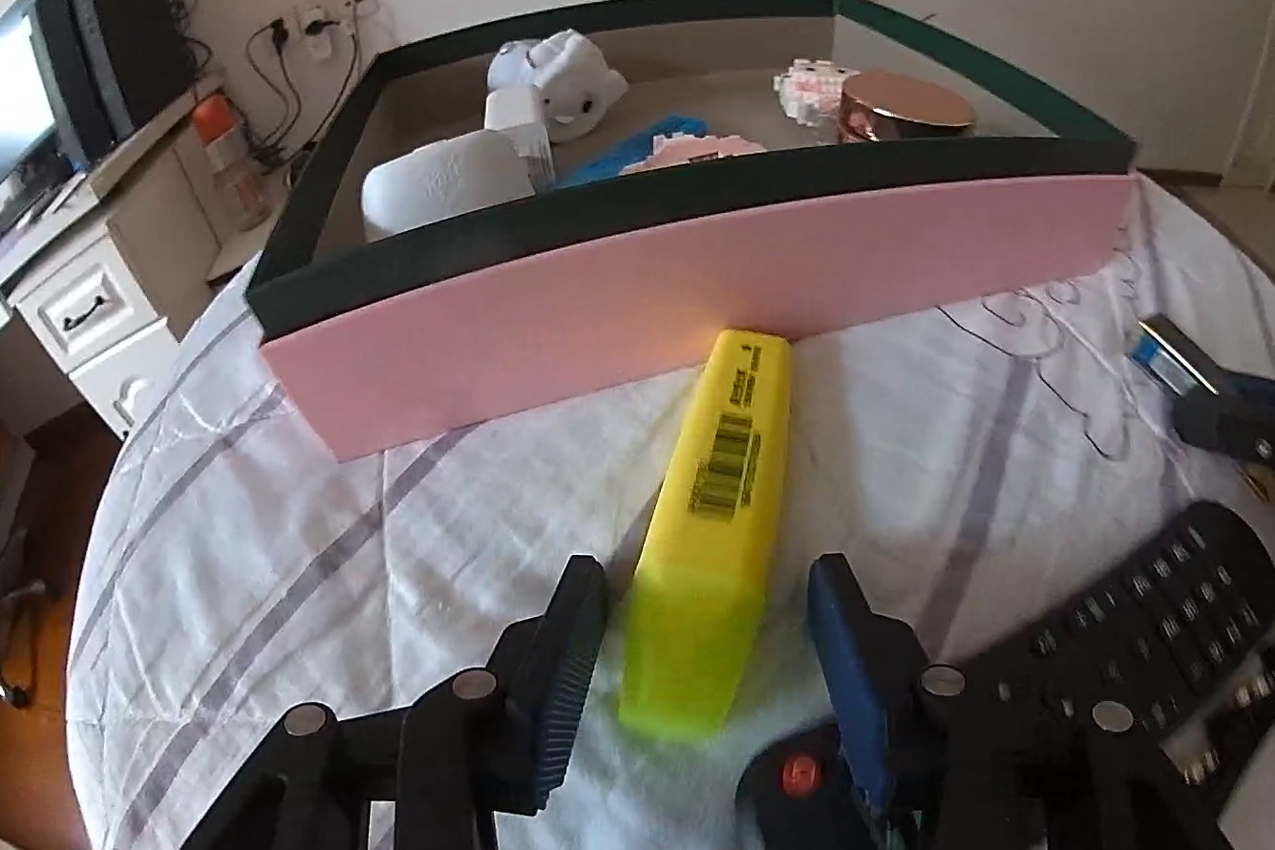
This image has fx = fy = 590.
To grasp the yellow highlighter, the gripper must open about 22 millimeters.
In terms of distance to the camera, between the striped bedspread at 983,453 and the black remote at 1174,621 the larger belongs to the striped bedspread.
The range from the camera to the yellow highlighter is 95 millimeters.
